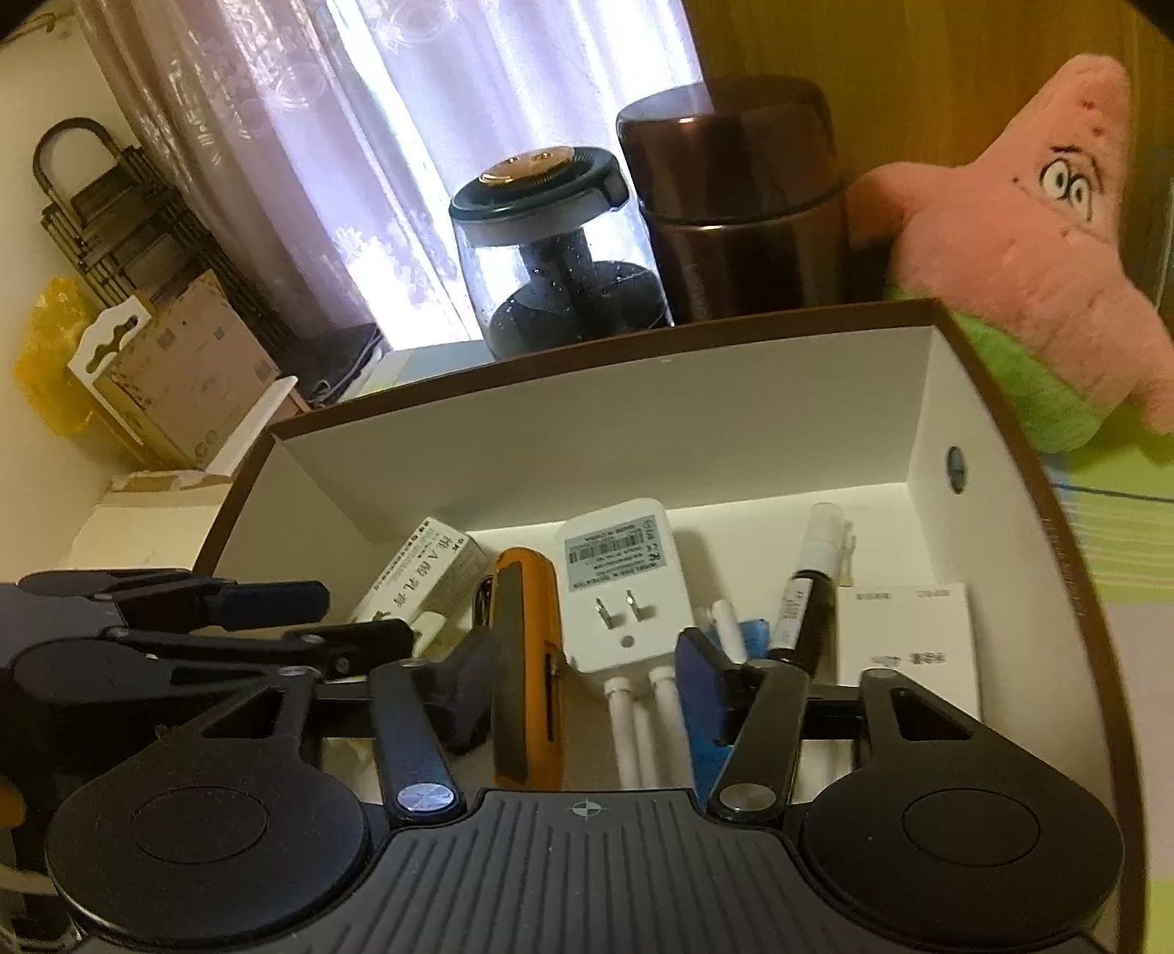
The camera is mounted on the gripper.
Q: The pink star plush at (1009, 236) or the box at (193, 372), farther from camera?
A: The box.
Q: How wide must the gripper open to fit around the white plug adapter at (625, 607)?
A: Around 0.056m.
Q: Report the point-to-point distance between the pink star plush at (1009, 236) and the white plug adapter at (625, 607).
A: Around 0.260m.
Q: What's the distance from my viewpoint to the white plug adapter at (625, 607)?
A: Around 0.231m.
